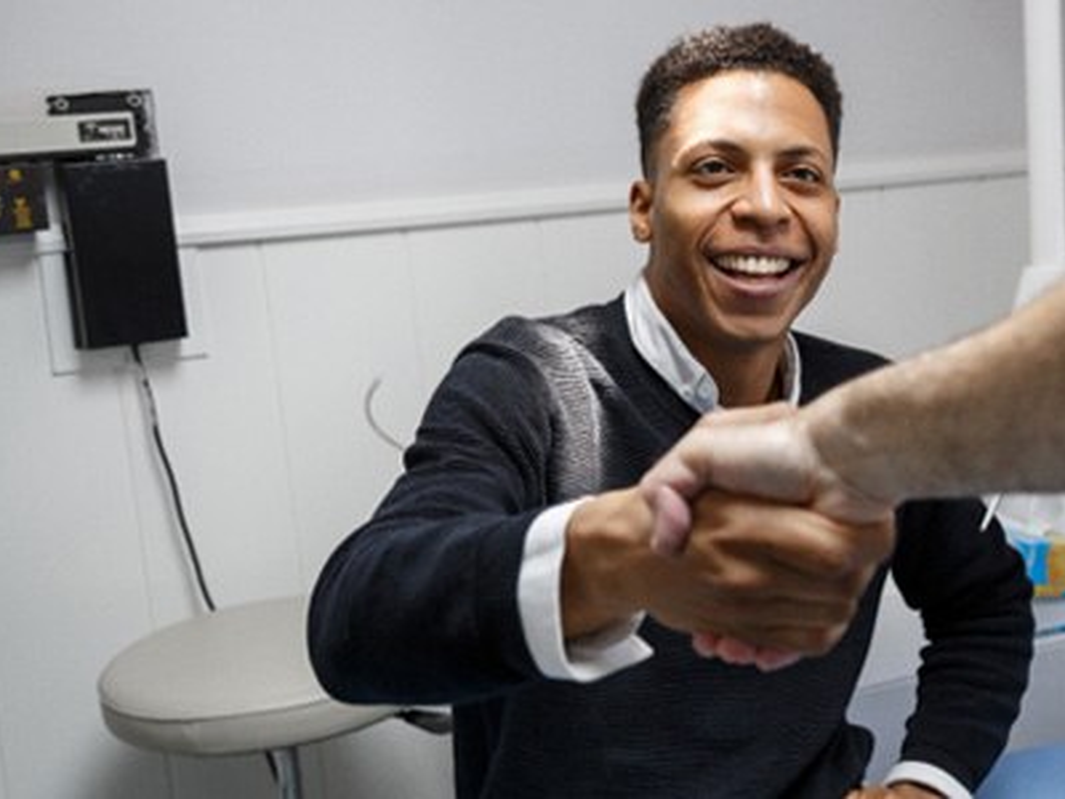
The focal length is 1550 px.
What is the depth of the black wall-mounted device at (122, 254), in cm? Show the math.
Edge pixels: (111, 159), (131, 346)
Actual size ≈ 24.2 cm
Size in the image = √((131 - 111)² + (346 - 159)²) = 188 px
Distance = focal length · actual size / size in the image = 1550 · 24.2 / 188 = 199.5 cm
